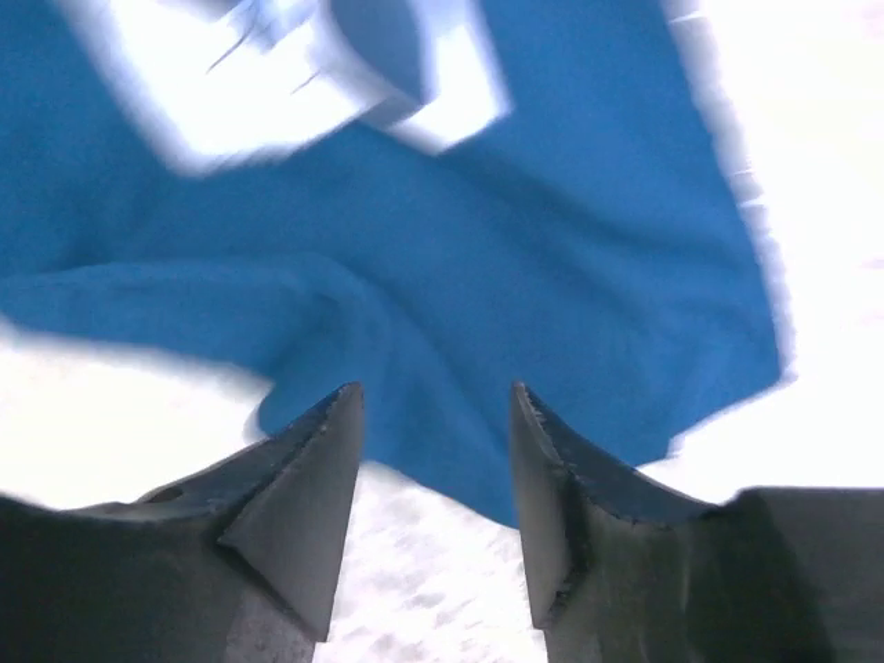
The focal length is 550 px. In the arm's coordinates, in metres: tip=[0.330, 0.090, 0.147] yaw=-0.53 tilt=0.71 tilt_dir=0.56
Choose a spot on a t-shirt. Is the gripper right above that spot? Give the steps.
T-shirt: at (456, 276)
Going straight down, the gripper lands at: (346, 300)
Gap right in the picture ≈ 0.059 m
Gap up in the picture ≈ 0.009 m
Picture right, in the arm's axes = (cos(yaw), sin(yaw)) = (cos(-0.53), sin(-0.53)) = (0.863, -0.506)
Picture up, in the arm's axes = (-sin(yaw), cos(yaw)) = (0.506, 0.863)
Move = gap right × picture right + gap up × picture up = 0.059 × (0.863, -0.506) + 0.009 × (0.506, 0.863) = (0.055, -0.022) m
New position = tip + move = (0.330, 0.090) + (0.055, -0.022) = (0.385, 0.068) m
Length of the move = √(0.055² + (-0.022)²) = 0.059 m
Lined up (within 0.02 m)? 0.059 ≥ 0.02, so no
